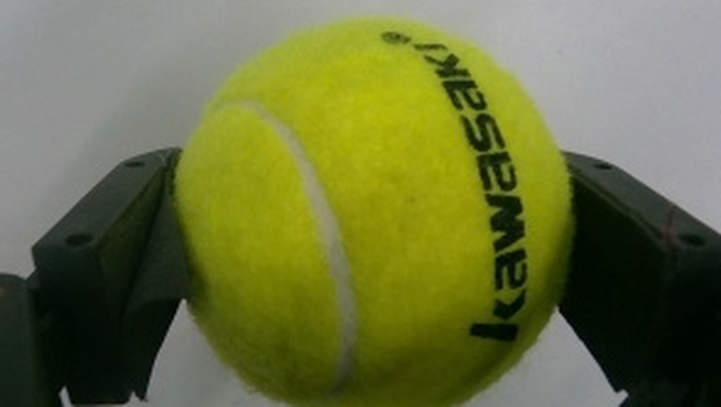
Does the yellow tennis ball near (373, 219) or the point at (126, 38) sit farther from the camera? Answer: The point at (126, 38).
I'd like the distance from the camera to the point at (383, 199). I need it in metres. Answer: Approx. 0.058 metres.
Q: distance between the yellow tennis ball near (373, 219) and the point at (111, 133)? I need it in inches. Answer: Approx. 4.6 inches.
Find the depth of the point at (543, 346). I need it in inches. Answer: Approx. 7.3 inches.
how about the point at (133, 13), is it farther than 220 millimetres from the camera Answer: Nope.
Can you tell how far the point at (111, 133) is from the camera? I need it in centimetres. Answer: Approx. 14.8 centimetres.
